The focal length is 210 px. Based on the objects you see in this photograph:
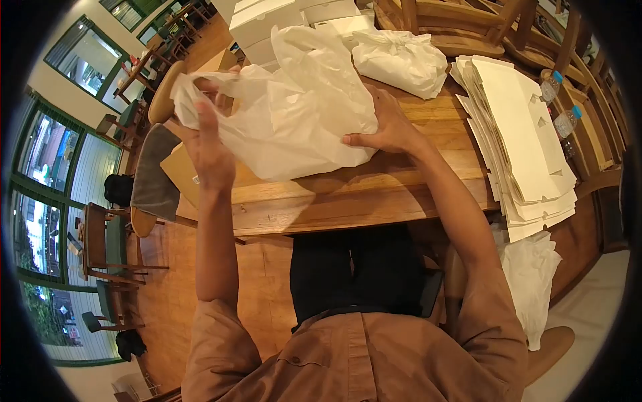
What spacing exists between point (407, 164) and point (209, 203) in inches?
13.39

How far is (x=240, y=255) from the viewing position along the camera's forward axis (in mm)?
1216

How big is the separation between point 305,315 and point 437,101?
67.9 cm

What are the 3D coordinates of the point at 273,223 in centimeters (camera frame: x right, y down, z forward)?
(-9.6, 4.9, 40.4)

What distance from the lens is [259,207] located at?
0.42 metres

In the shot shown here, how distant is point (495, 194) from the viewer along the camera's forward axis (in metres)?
0.30

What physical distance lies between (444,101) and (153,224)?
3.317 feet

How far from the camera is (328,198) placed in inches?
15.38

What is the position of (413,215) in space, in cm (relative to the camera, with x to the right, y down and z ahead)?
(16.6, 3.0, 34.5)

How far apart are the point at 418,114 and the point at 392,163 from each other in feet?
0.47

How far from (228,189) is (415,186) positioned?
314 millimetres

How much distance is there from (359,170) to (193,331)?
16.14 inches

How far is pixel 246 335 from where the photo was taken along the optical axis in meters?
0.26

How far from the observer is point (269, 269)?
1.15 meters

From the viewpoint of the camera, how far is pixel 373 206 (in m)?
0.37

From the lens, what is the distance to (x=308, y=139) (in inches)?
9.52

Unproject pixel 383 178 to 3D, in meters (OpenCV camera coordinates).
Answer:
(0.116, -0.038, 0.375)

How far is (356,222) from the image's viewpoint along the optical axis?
368 millimetres
